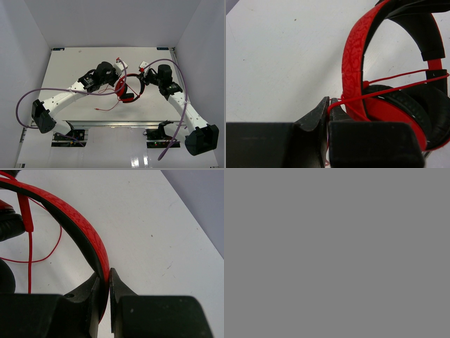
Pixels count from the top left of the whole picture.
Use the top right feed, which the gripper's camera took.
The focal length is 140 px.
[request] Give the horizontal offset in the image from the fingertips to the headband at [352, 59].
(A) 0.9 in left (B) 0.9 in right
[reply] (B) 0.9 in right
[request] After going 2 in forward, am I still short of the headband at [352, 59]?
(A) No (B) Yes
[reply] (A) No
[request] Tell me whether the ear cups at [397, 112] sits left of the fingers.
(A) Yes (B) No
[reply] (B) No
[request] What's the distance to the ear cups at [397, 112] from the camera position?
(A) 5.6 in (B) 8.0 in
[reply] (A) 5.6 in
